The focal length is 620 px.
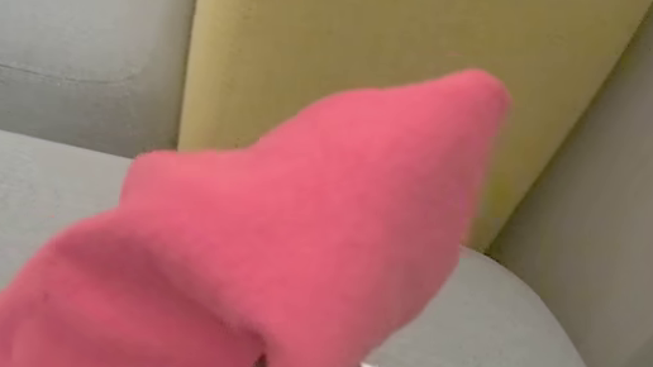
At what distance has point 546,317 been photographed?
465 millimetres

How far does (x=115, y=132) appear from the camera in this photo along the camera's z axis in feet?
1.835

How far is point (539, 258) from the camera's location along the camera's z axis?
0.536 meters

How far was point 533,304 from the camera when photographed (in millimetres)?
474

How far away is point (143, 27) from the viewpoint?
2.104 ft

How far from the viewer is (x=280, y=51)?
46.3cm

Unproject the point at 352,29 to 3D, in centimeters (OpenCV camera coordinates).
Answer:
(1.7, -10.1, 45.4)

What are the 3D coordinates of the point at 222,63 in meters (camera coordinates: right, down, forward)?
(-0.078, -0.086, 0.486)

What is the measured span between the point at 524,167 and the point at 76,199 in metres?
0.358

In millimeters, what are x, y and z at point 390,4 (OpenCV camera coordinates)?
(41, -115, 445)

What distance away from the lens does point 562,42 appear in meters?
0.475

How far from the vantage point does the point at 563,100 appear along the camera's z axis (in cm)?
50.5

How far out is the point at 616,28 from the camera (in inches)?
18.78
